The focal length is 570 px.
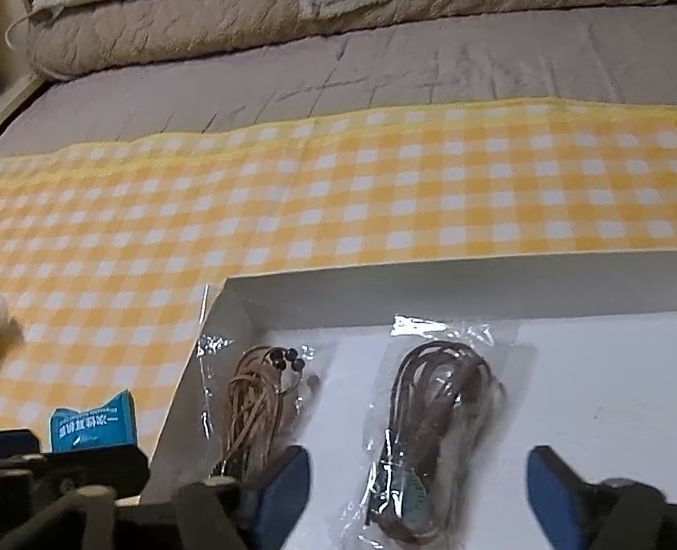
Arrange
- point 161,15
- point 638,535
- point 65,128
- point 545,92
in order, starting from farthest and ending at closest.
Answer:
point 161,15, point 65,128, point 545,92, point 638,535

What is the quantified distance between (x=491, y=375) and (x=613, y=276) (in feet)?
0.310

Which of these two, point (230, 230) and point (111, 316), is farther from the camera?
point (230, 230)

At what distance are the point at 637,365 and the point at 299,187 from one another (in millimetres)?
325

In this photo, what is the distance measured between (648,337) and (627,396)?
4.6cm

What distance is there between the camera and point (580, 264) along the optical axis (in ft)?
1.005

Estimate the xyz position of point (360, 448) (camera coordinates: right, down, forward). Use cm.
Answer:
(1.1, 9.4, 30.1)

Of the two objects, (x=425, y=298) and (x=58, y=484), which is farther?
(x=425, y=298)

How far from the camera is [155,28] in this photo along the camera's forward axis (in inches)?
32.58

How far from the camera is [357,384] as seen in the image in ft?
1.095

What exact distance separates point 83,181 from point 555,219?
1.680 feet

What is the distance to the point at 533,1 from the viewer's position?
2.351ft

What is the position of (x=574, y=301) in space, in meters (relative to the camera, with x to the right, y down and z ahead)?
(0.140, 0.015, 0.321)

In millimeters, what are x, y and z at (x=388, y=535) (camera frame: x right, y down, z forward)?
(21, 124, 253)

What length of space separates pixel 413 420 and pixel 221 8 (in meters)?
0.744

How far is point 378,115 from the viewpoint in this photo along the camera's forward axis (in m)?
0.561

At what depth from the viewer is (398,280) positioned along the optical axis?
33.8 centimetres

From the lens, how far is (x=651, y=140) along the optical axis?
44.2cm

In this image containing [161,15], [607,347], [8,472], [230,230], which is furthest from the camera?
[161,15]

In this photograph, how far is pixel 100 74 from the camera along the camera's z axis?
893 mm

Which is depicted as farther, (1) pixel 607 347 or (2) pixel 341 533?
(1) pixel 607 347

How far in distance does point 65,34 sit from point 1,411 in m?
0.734

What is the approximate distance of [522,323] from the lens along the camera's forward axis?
334 millimetres
